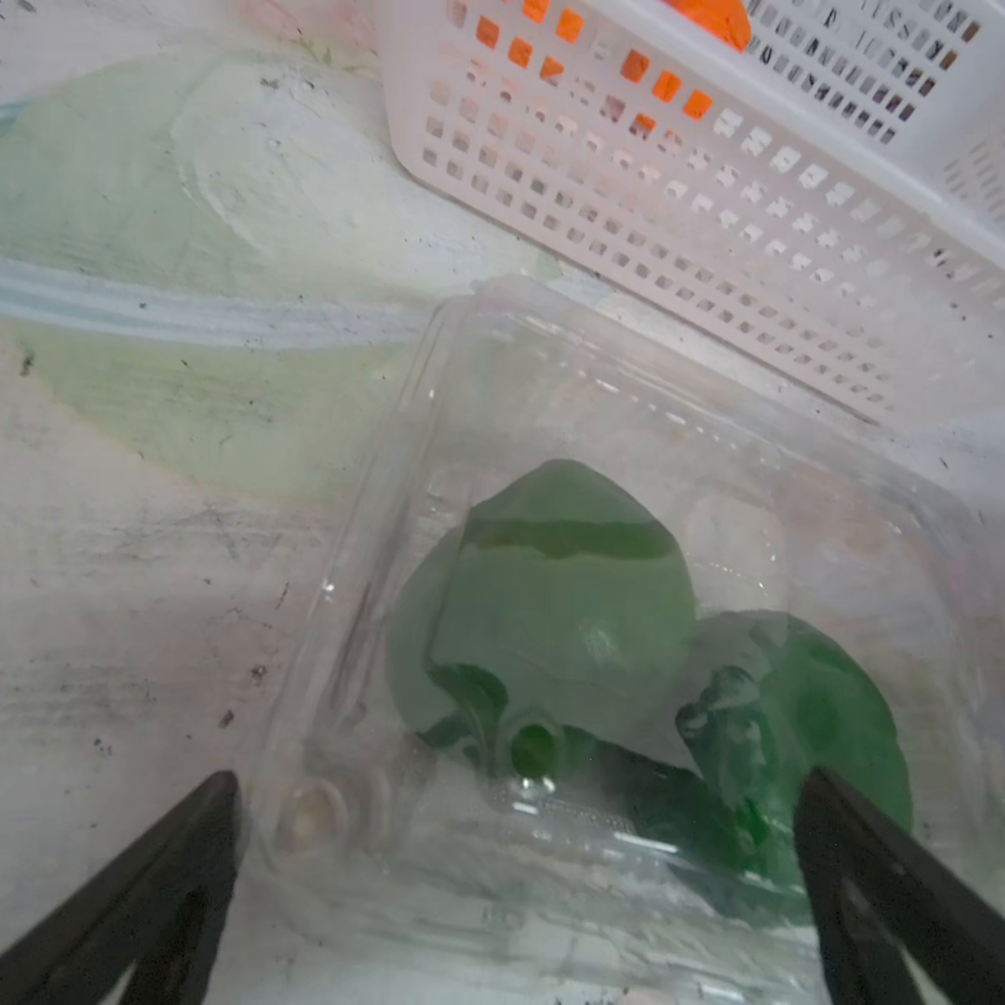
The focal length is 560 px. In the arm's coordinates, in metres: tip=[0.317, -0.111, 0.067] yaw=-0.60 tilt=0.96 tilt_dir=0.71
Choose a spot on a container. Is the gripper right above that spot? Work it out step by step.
Container: at (437, 860)
Going straight down, the gripper lands at: (446, 795)
Gap right in the picture ≈ 0.000 m
Gap up in the picture ≈ -0.014 m
Picture right, in the arm's axes = (cos(yaw), sin(yaw)) = (cos(-0.60), sin(-0.60)) = (0.825, -0.565)
Picture up, in the arm's axes = (-sin(yaw), cos(yaw)) = (0.565, 0.825)
Move = gap right * picture right + gap up * picture up = 0.000 * (0.825, -0.565) + (-0.014) * (0.565, 0.825) = (-0.008, -0.012) m
New position = tip + move = (0.317, -0.111) + (-0.008, -0.012) = (0.309, -0.123) m
Length of the move = sqrt((-0.008)^2 + (-0.012)^2) = 0.014 m
Lined up (within 0.02 m)? 0.014 < 0.02, so yes
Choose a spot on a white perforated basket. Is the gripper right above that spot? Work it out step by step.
White perforated basket: at (873, 193)
Going straight down, the gripper lands at: (446, 795)
Gap right in the picture ≈ 0.100 m
Gap up in the picture ≈ 0.151 m
Picture right, in the arm's axes = (cos(yaw), sin(yaw)) = (cos(-0.60), sin(-0.60)) = (0.825, -0.565)
Picture up, in the arm's axes = (-sin(yaw), cos(yaw)) = (0.565, 0.825)
Move = gap right * picture right + gap up * picture up = 0.100 * (0.825, -0.565) + 0.151 * (0.565, 0.825) = (0.168, 0.068) m
New position = tip + move = (0.317, -0.111) + (0.168, 0.068) = (0.485, -0.043) m
Length of the move = sqrt(0.168^2 + 0.068^2) = 0.181 m
Lined up (within 0.02 m)? 0.181 >= 0.02, so no
